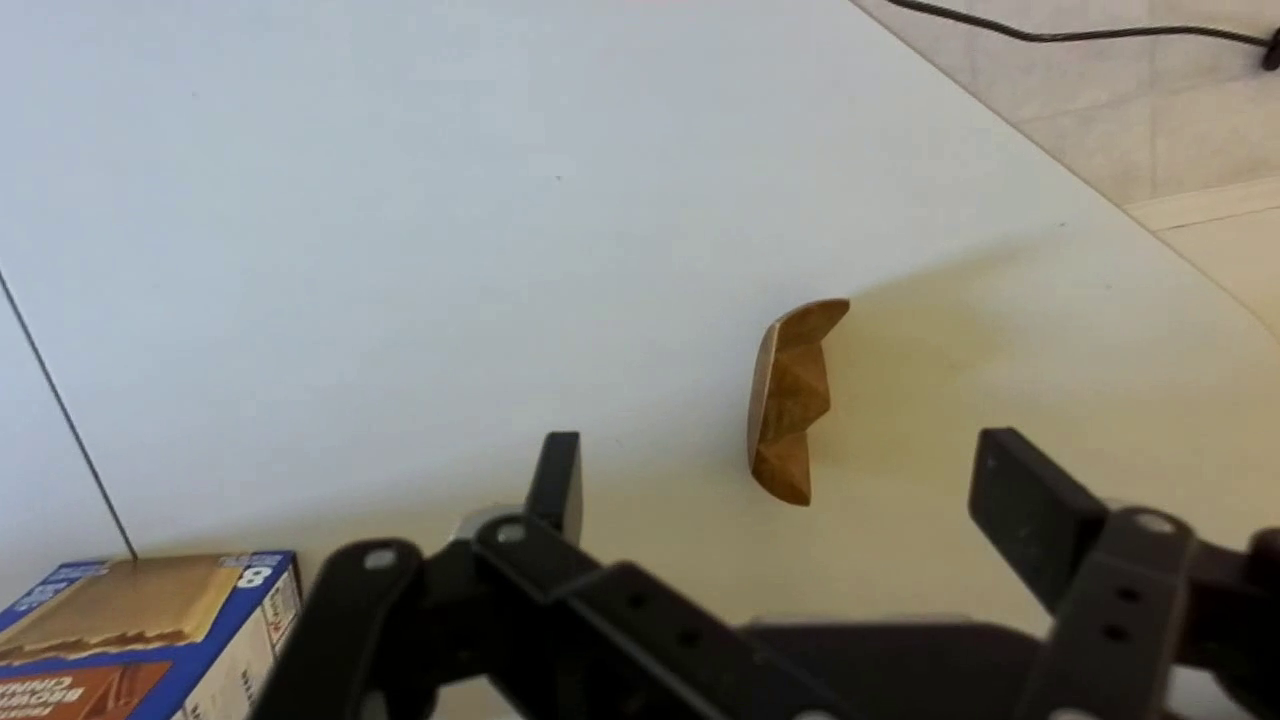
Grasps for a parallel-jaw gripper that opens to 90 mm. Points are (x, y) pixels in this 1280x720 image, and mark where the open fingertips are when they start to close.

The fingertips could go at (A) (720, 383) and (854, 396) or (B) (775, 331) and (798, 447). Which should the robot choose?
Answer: A

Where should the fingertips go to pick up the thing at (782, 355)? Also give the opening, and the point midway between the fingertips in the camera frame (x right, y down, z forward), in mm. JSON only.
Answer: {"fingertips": [[725, 381], [847, 400]], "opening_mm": 48, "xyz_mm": [54, 10, 275]}

